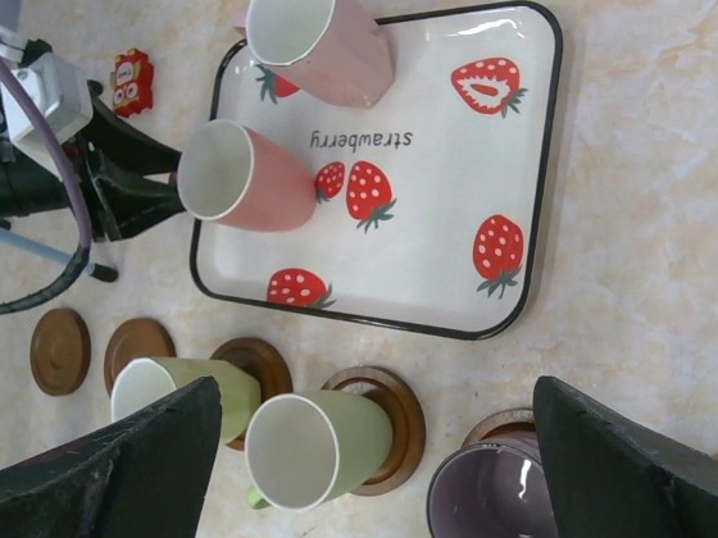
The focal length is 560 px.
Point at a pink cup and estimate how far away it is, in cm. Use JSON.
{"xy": [230, 176], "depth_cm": 47.9}
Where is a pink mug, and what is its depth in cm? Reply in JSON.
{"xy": [317, 41], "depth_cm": 38.5}
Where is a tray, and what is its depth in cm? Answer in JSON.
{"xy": [408, 256], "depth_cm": 47.4}
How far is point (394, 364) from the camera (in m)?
0.477
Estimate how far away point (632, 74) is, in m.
0.402
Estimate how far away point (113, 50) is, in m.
0.686
